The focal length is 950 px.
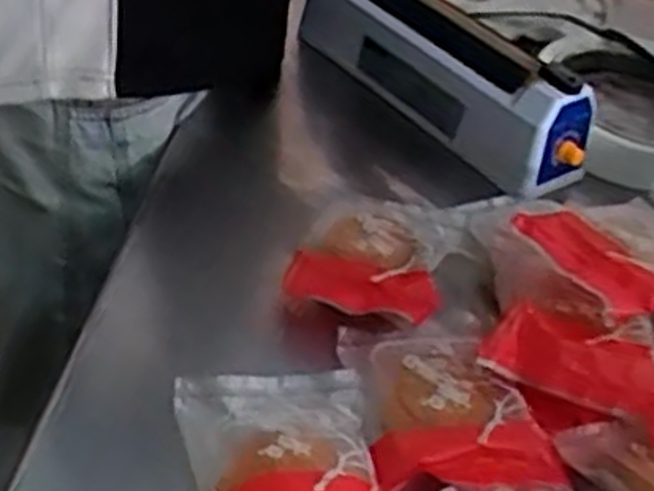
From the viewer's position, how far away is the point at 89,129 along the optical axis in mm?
704

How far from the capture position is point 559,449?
1.780 feet

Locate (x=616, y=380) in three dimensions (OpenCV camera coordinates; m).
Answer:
(0.166, 0.078, 0.554)

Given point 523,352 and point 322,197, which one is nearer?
point 523,352

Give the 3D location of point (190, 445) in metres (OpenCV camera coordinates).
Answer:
(-0.073, 0.108, 0.506)

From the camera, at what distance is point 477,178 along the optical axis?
0.762 m

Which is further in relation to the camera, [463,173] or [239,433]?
[463,173]

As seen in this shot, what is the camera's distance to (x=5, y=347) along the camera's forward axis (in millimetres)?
847

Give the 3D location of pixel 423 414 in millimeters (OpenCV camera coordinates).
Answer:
(55, 96, 543)

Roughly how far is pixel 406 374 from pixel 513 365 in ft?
0.204

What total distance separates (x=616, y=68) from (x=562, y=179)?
0.174 meters

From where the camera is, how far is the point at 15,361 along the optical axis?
2.791 ft

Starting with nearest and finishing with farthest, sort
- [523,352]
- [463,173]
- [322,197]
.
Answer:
[523,352]
[322,197]
[463,173]

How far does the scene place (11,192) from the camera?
0.731m

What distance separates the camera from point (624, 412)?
0.554m

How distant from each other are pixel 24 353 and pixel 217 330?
0.315 meters

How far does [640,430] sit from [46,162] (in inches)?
17.95

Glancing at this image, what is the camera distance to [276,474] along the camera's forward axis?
1.565ft

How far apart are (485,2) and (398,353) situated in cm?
44.6

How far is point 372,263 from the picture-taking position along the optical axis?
24.50 inches

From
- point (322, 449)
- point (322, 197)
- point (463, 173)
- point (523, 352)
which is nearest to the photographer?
point (322, 449)

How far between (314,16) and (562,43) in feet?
0.780

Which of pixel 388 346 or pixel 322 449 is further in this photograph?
pixel 388 346
